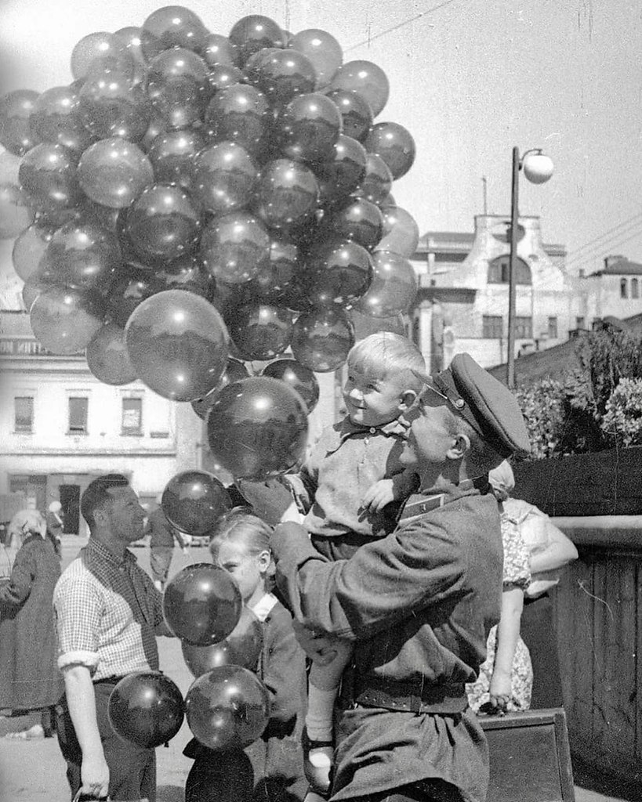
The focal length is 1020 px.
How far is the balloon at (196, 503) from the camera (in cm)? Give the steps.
Endpoints: (161, 503), (231, 503)
Physical size ≈ 23.3 cm
Apparent size = 231 - 161 = 70 px
Distance = focal length * physical size / apparent size = 1020 * 23.3 / 70 = 339.5 cm
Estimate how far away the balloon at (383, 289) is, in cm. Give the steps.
Endpoints: (398, 255), (378, 318)
Physical size ≈ 25.8 cm
Apparent size = sqrt((398 - 378)^2 + (318 - 255)^2) = 66 px
Distance = focal length * physical size / apparent size = 1020 * 25.8 / 66 = 398.7 cm
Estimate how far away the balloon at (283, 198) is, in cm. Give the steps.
Endpoints: (285, 158), (285, 229)
Physical size ≈ 24.3 cm
Apparent size = 229 - 158 = 71 px
Distance = focal length * physical size / apparent size = 1020 * 24.3 / 71 = 349.1 cm
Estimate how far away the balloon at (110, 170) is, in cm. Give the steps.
Endpoints: (77, 174), (154, 174)
Physical size ≈ 25.7 cm
Apparent size = 154 - 77 = 77 px
Distance = focal length * physical size / apparent size = 1020 * 25.7 / 77 = 340.4 cm
